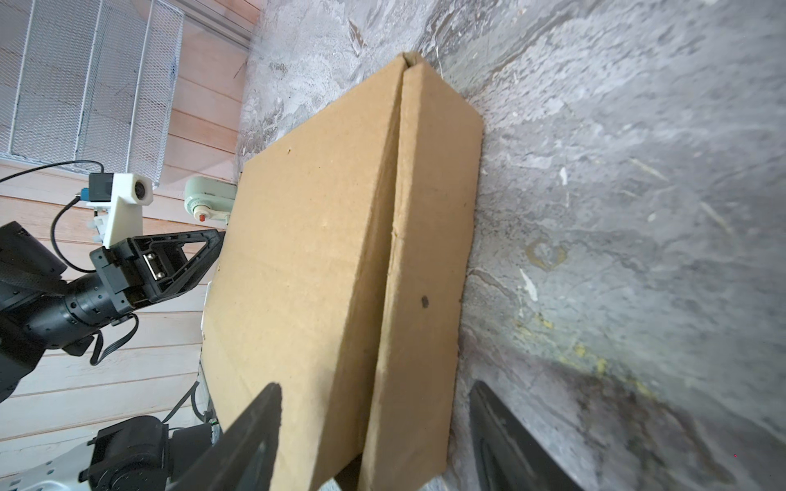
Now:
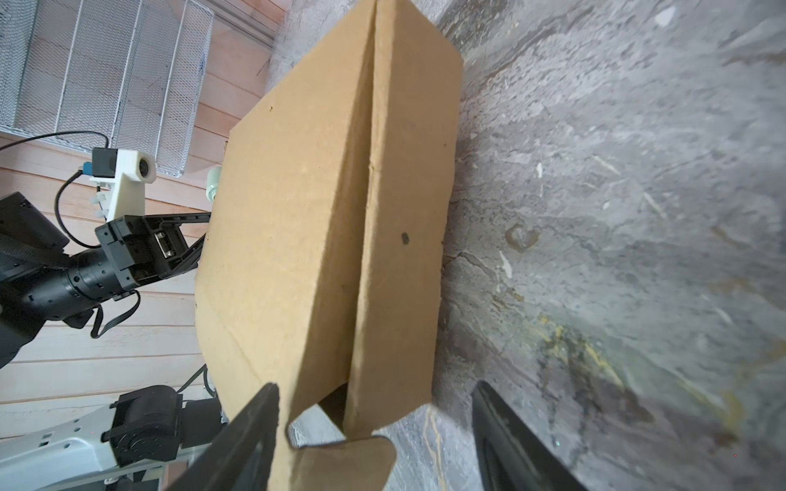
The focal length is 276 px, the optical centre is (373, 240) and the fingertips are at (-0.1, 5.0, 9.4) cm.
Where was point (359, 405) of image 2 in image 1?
[373, 481]
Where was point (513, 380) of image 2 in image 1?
[546, 421]
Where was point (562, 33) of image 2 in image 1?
[581, 18]
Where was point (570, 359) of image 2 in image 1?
[617, 400]
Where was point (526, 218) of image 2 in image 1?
[551, 231]
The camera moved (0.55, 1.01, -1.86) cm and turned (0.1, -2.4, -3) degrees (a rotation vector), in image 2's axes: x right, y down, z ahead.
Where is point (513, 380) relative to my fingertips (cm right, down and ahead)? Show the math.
Match in image 1: (546, 421)
Lens distortion: small
Corrected for the turn = (546, 421) rotated by (-0.1, 2.4, 3) degrees = (553, 436)
Disparity in y = 436 - 380 = 56 px
Pixels from centre = 436 - 240 = 196 px
Depth = (focal length * move down - pixels from centre * move ahead) / disparity = (276 * 1.01 - 196 * (-1.86)) / 56 = (278.76 - (-364.56)) / 56 = 643.32 / 56 = 11.5 cm
Right of the camera: about 5.9 cm
Down from the camera: about 5.5 cm
From the fingertips = (right, down, depth) - fingertips = (5.9, 5.5, 11.5) - (-0.1, 5.0, 9.4) = (6.0, 0.5, 2.1) cm
Is that point where the fingertips would close? no
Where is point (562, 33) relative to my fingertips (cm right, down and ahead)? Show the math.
Match in image 1: (581, 18)
Lens distortion: small
Corrected for the turn = (581, 18) rotated by (-0.1, 2.4, 3) degrees = (611, 23)
Disparity in x = 611 - 562 = 49 px
Pixels from centre = 611 - 373 = 238 px
Depth = (focal length * move right - pixels from centre * move ahead) / disparity = (276 * 0.55 - 238 * (-1.86)) / 49 = (151.8 - (-442.68)) / 49 = 594.48 / 49 = 12.1 cm
Right of the camera: about 8.3 cm
Down from the camera: about -8.5 cm
From the fingertips = (right, down, depth) - fingertips = (8.3, -8.5, 12.1) - (-0.1, 5.0, 9.4) = (8.4, -13.5, 2.7) cm
Is that point where the fingertips would close? no
